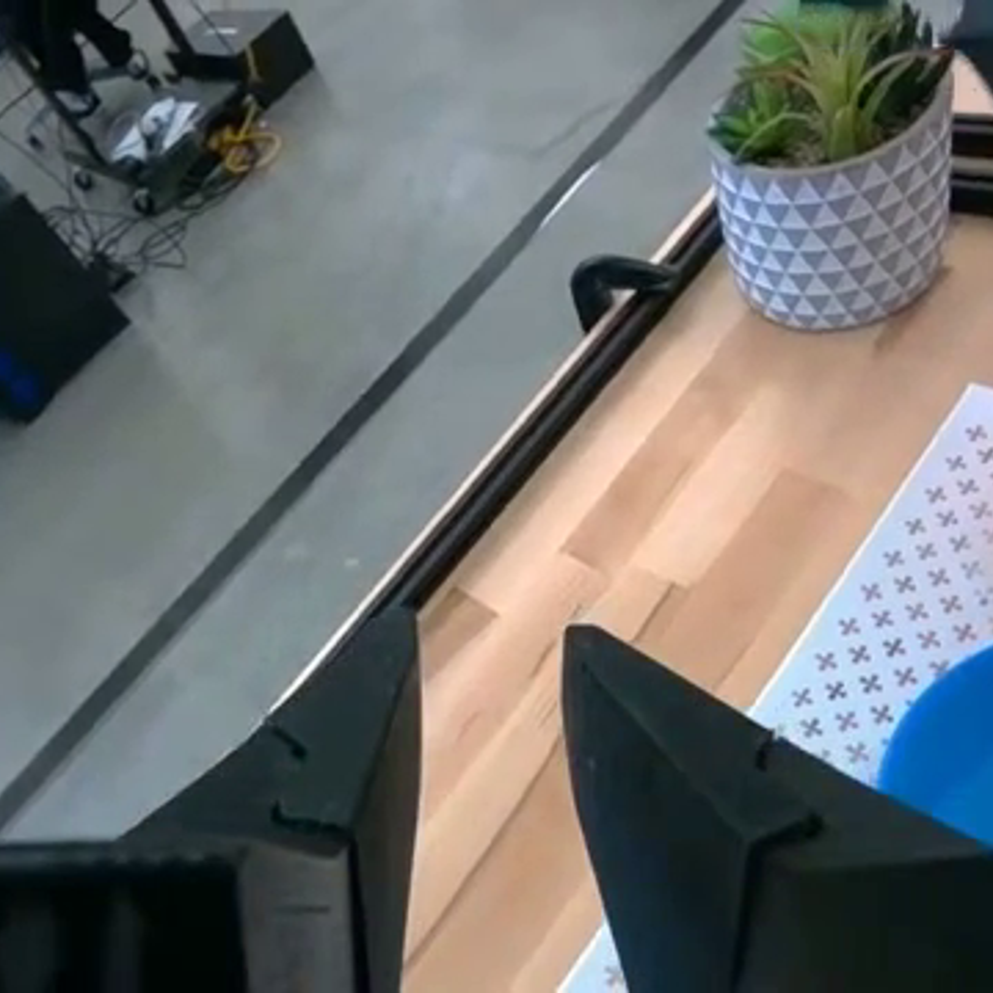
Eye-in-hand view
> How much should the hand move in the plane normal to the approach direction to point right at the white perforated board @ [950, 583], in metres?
It's 0.179 m to the right and 0.077 m down in the gripper's frame.
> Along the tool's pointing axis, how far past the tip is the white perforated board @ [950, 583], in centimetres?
Something like 18.8 cm.
